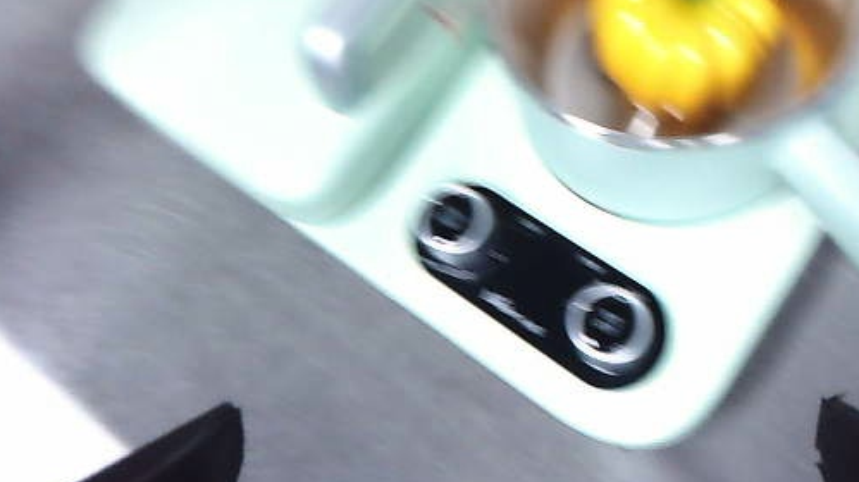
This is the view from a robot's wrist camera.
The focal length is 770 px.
How far to go forward till I'm level with the knob seen at (608, 319)?
(a) 189 mm
(b) 114 mm
a

Please say if the knob seen at (608, 319) is on the left or right of the tool.
(a) left
(b) right
b

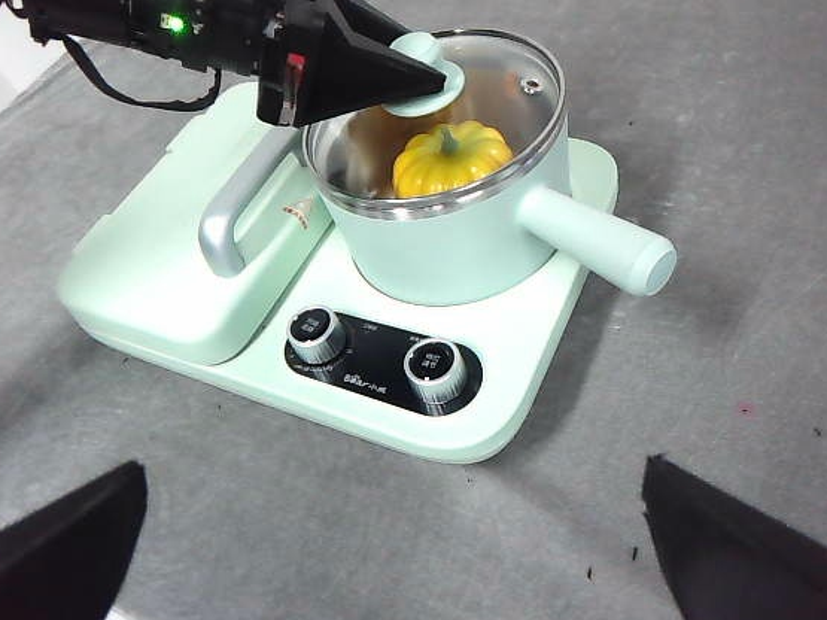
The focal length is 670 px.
How far to go forward till I'm level with the knob seen at (435, 370)?
(a) 80 mm
(b) 234 mm
(c) 137 mm
b

Please say if the knob seen at (435, 370) is on the left or right of the tool.
(a) left
(b) right
b

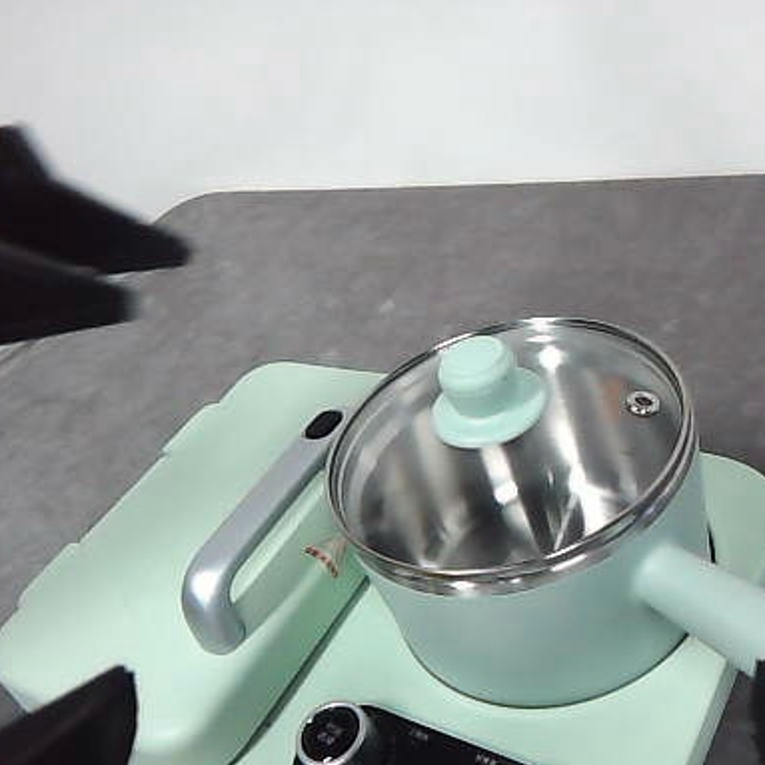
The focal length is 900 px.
How far to go forward till I'm level with the lid?
(a) 428 mm
(b) 815 mm
(c) 1550 mm
(d) 225 mm
d

Please say if the lid is on the left or right of the tool.
(a) right
(b) left
a

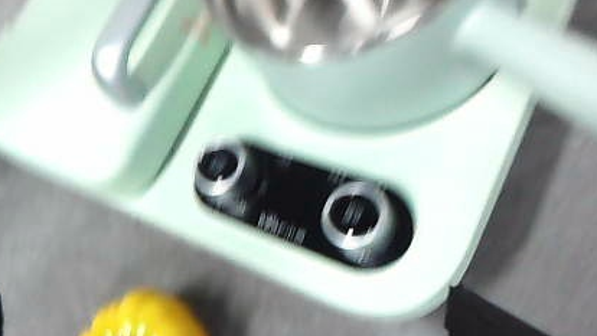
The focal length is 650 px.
How far to go forward till I'm level with the knob seen at (358, 214)?
(a) 185 mm
(b) 380 mm
(c) 90 mm
a

Please say if the knob seen at (358, 214) is on the left or right of the tool.
(a) right
(b) left
a

